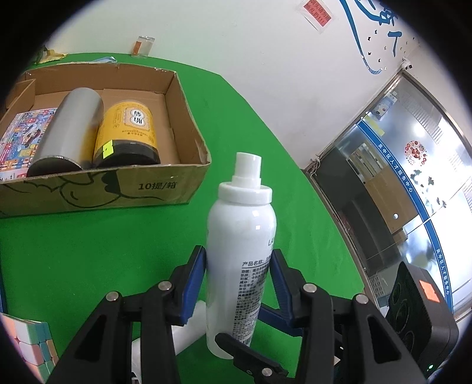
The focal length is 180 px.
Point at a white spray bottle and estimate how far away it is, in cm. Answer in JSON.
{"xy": [240, 260], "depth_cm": 10.2}
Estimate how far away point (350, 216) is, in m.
2.004
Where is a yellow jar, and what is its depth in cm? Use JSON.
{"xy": [127, 133], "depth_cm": 16.8}
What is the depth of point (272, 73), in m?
0.989
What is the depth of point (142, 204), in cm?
22.4
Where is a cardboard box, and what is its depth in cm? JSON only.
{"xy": [153, 189], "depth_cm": 20.8}
